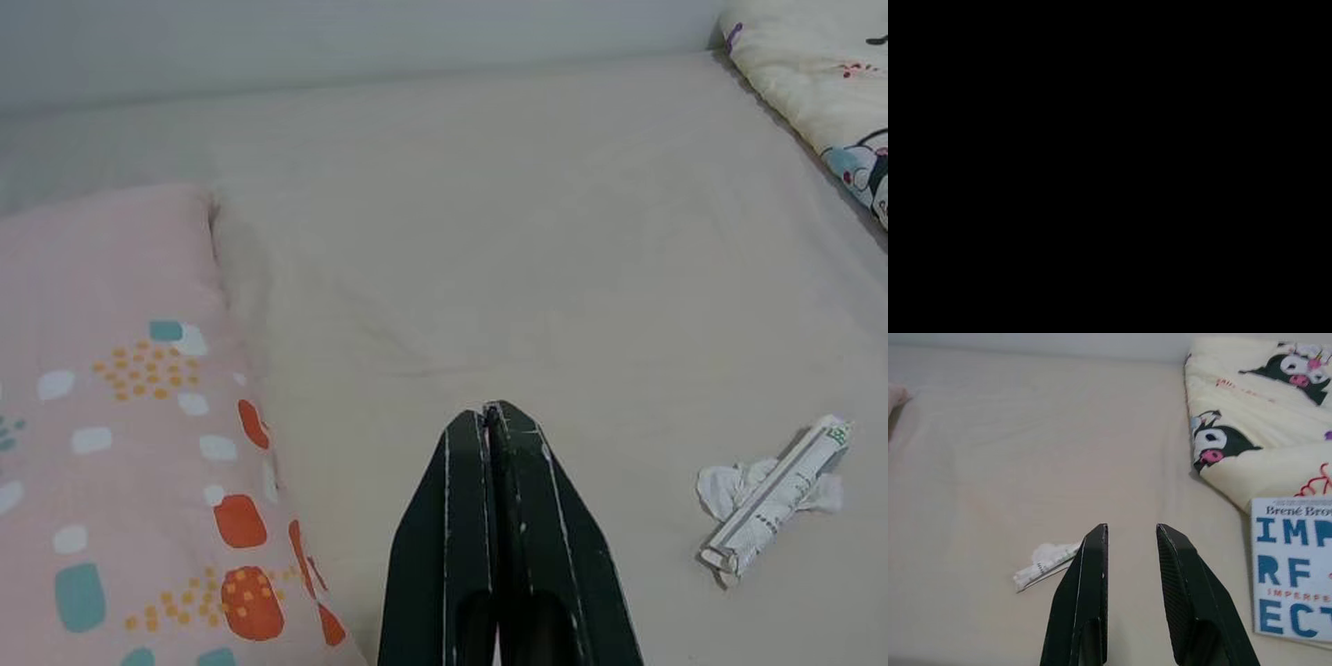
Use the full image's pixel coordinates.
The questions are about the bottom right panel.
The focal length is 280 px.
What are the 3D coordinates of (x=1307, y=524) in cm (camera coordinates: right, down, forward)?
(28.0, 4.0, 39.9)

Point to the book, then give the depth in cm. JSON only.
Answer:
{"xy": [1294, 569], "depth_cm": 37.8}

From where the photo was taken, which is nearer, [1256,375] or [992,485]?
[992,485]

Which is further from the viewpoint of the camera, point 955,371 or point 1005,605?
point 955,371

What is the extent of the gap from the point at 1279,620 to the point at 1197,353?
2.418ft

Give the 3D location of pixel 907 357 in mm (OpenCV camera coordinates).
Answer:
(-644, -441, 899)

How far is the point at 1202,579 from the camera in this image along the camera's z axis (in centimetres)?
7.7

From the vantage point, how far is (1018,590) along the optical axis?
39.0 centimetres

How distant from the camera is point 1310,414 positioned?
60.0cm

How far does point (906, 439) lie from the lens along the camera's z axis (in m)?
0.610

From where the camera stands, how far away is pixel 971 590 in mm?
397

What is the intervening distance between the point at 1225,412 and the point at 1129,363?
0.408 m

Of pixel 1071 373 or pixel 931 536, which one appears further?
pixel 1071 373

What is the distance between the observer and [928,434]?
64.5 centimetres

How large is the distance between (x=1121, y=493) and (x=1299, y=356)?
2.114 feet

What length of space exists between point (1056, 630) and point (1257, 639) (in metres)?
0.386

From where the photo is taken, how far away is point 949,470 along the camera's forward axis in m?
0.564

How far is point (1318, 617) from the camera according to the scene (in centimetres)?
34.4
